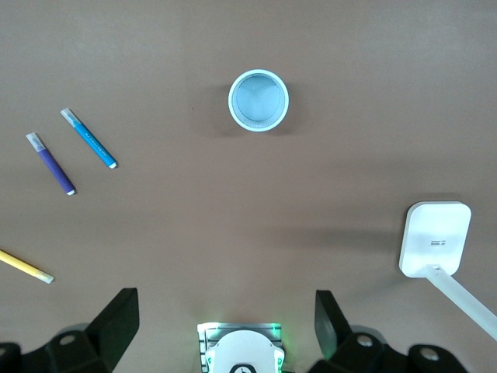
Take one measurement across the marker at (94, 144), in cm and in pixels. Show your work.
Actual size ≈ 13.5 cm
Edges: (64, 109), (114, 167)
Size in the image = √((114 − 64)² + (167 − 109)²) = 77 px
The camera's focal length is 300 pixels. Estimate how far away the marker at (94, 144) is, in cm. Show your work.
Depth = focal length × actual size ÷ size in the image = 300 × 13.5 ÷ 77 = 52.6 cm
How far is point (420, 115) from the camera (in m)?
0.542
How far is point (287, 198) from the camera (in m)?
0.597
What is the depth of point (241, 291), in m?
0.670
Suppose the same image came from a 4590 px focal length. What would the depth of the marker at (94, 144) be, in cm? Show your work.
Depth = focal length × actual size ÷ size in the image = 4590 × 13.5 ÷ 77 = 804.7 cm
